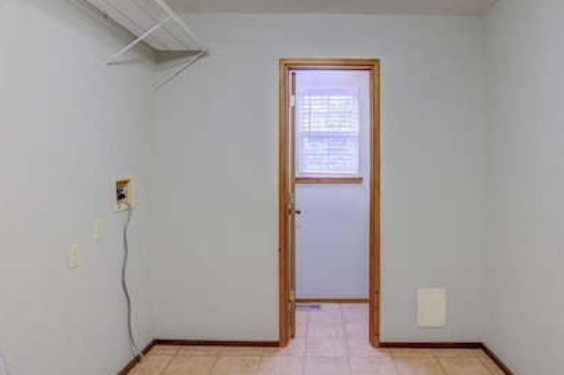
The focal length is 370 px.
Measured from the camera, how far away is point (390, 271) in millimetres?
2654

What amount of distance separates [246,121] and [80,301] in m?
1.46

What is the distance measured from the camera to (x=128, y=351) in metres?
2.53

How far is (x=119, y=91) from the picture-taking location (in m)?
2.33

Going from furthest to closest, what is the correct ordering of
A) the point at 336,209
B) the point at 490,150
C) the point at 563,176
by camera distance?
the point at 336,209, the point at 490,150, the point at 563,176

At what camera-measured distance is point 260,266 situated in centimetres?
276

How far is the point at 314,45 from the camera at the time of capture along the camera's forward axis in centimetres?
264

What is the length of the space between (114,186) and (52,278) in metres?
0.65

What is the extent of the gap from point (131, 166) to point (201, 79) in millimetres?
786

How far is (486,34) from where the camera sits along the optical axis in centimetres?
247

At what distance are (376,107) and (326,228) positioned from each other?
149 cm

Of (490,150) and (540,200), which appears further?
(490,150)

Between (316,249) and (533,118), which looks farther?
(316,249)

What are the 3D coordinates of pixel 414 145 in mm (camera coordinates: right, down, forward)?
(962, -306, 2607)

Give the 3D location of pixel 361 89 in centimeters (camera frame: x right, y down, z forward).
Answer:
(81, -99, 367)

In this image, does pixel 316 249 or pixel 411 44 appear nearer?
pixel 411 44

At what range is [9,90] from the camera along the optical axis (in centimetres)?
152

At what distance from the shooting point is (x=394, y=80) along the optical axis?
8.52ft

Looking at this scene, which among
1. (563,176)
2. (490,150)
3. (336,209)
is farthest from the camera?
(336,209)

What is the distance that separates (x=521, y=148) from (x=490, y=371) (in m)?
1.42

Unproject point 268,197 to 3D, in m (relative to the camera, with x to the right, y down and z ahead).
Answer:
(-0.08, 0.07, 2.72)

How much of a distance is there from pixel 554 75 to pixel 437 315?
175cm

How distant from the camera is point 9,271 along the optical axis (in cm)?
156
